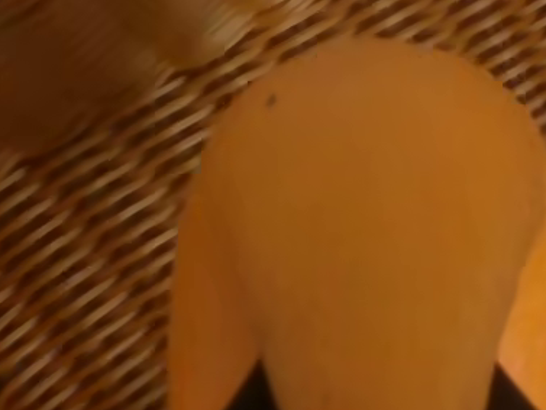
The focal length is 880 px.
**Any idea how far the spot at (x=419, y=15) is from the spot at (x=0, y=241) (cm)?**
13.9 cm

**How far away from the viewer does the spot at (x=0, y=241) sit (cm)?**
26.1 cm

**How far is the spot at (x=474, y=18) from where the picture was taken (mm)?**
263 mm

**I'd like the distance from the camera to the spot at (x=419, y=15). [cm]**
26.2 cm

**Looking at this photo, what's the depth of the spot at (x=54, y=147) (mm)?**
260 mm

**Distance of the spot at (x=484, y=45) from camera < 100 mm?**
no

